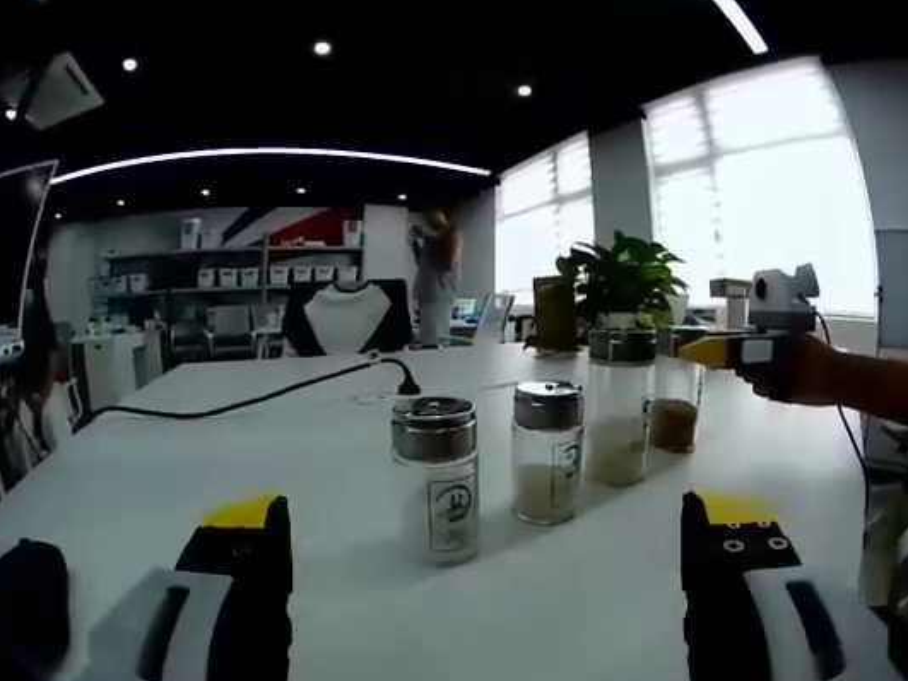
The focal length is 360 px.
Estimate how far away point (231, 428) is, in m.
0.353
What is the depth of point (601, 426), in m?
0.263
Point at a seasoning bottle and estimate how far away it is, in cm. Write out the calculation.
Pixel: (548, 425)
Opposite edges: (512, 453), (580, 453)
Apparent size = 580 − 512 = 68 px
True size ≈ 4.3 cm
Depth = focal length × true size / apparent size = 360 × 4.3 / 68 = 22.8 cm
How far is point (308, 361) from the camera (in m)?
0.943
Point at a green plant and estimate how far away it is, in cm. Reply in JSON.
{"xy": [626, 276], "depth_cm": 92.5}
